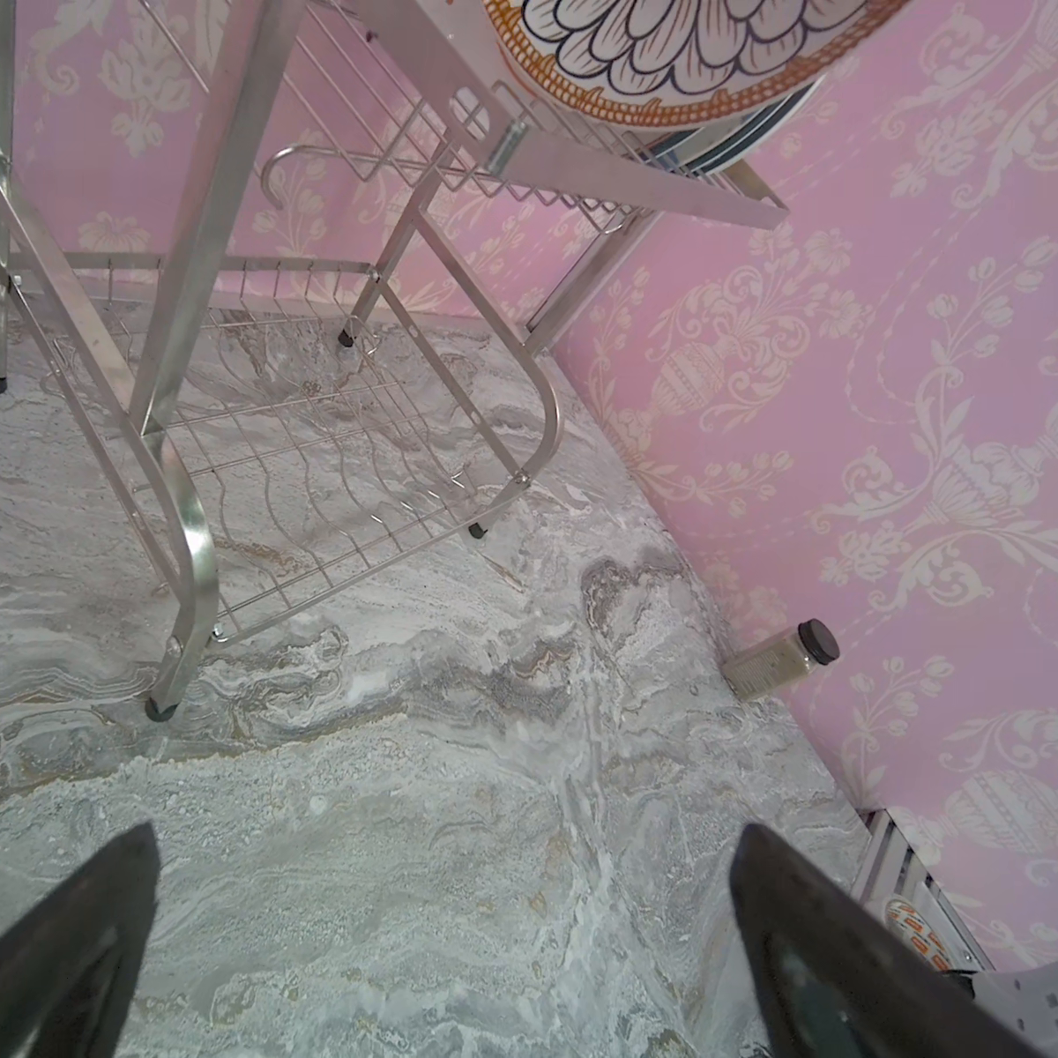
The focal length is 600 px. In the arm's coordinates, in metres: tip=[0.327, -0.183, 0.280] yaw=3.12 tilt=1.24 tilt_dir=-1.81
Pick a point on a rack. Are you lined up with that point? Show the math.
Rack: at (306, 435)
Spot straight below the gripper: (123, 998)
Offset right in the picture ≈ 0.029 m
Offset up in the picture ≈ 0.363 m
Picture right, in the arm's axes = (cos(yaw), sin(yaw)) = (cos(3.12), sin(3.12)) = (-1.000, 0.022)
Picture up, in the arm's axes = (-sin(yaw), cos(yaw)) = (-0.022, -1.000)
Move = offset right × picture right + offset up × picture up = 0.029 × (-1.000, 0.022) + 0.363 × (-0.022, -1.000) = (-0.037, -0.362) m
Target = tip + move = (0.327, -0.183) + (-0.037, -0.362) = (0.290, -0.545) m
Length of the move = √((-0.037)² + (-0.362)²) = 0.364 m
Lined up (within 0.02 m)? 0.364 ≥ 0.02, so no
